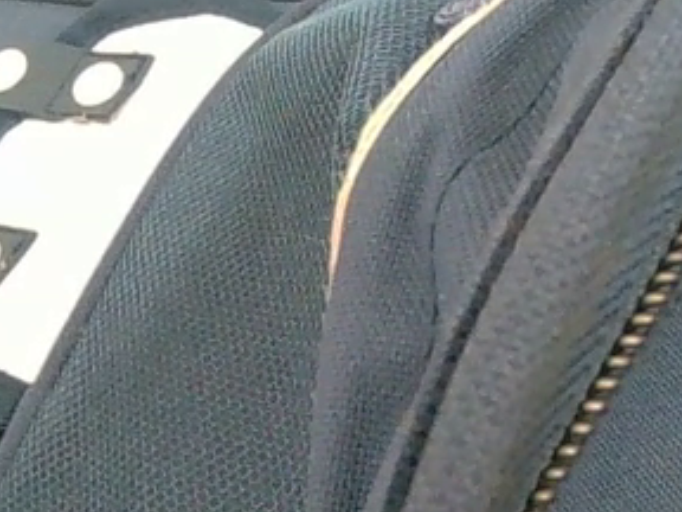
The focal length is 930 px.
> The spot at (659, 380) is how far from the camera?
Roughly 164 millimeters
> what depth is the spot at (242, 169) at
Roughly 180 millimeters
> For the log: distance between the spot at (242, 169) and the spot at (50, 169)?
Roughly 82 millimeters
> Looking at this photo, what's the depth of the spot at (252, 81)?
Roughly 187 millimeters
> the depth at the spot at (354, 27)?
Roughly 185 millimeters
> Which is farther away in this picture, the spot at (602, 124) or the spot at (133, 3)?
The spot at (133, 3)
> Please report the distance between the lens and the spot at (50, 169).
Roughly 239 millimeters
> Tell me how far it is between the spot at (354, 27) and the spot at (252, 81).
Roughly 22 millimeters
